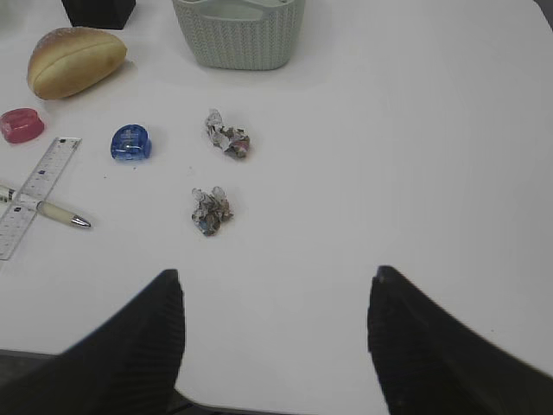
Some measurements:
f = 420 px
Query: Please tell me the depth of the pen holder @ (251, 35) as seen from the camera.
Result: 48.1 cm
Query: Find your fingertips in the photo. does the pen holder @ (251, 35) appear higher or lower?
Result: higher
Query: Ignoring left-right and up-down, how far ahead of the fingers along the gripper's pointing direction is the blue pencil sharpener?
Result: 32.1 cm
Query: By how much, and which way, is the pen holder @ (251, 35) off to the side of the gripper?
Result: 1.8 cm to the left
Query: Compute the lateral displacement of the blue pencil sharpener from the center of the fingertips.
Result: 14.0 cm to the left
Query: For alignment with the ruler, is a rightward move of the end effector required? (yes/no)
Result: no
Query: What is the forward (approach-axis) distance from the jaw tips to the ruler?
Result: 25.9 cm
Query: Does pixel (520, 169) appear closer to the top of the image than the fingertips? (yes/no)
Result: yes
